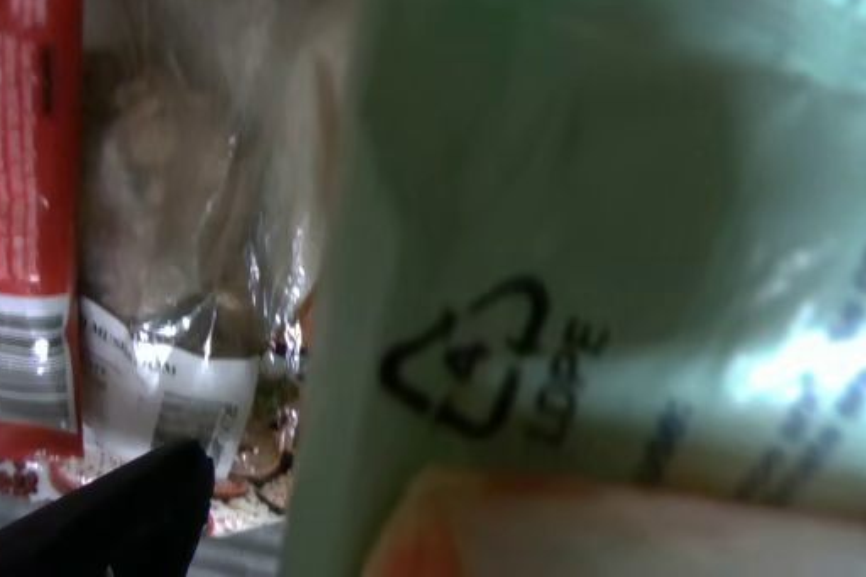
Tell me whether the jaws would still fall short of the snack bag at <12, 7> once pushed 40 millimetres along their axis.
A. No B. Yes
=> A
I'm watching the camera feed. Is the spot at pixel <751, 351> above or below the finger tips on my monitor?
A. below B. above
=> B
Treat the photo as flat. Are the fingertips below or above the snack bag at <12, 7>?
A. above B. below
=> B
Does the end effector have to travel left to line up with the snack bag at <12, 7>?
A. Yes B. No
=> A
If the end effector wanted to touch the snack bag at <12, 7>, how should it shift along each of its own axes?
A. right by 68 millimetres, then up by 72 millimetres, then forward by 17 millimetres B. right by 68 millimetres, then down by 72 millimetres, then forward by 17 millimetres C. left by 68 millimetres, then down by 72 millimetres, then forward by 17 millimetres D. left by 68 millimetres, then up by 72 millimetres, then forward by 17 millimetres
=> D
